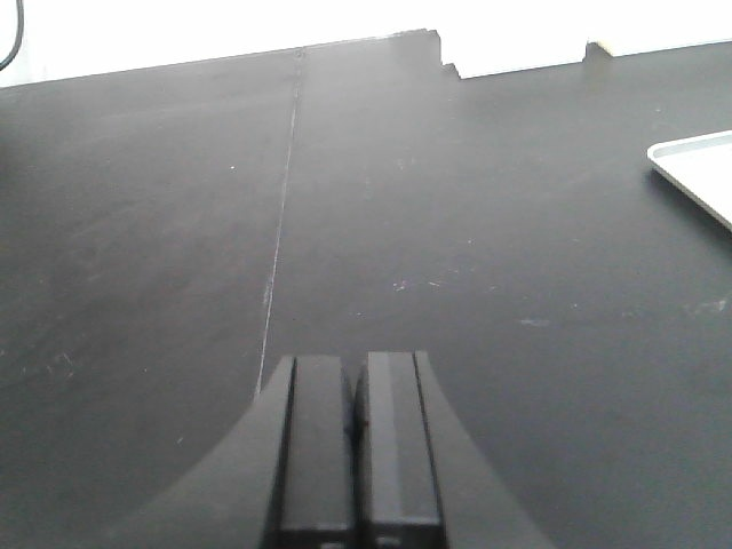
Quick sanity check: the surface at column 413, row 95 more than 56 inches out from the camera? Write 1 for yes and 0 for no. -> 0
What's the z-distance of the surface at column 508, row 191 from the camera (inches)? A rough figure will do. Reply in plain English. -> The distance from the camera to the surface at column 508, row 191 is 16 inches.
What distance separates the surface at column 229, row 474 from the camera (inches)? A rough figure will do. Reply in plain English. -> In this image, the depth of the surface at column 229, row 474 is roughly 3 inches.
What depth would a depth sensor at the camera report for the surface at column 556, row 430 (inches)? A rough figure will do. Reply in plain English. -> Looking through the camera, the surface at column 556, row 430 is about 10 inches away.
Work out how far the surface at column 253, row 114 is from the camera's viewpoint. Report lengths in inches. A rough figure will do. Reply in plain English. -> Relative to the camera, the surface at column 253, row 114 sits at a depth of 23 inches.
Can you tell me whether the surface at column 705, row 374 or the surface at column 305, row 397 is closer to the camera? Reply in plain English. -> Looking at the surface at column 705, row 374 and the surface at column 305, row 397, what sits nearer the lens is the surface at column 305, row 397.
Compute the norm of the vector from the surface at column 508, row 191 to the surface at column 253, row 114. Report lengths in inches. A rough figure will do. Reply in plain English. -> The direct distance between the surface at column 508, row 191 and the surface at column 253, row 114 works out to 12 inches.
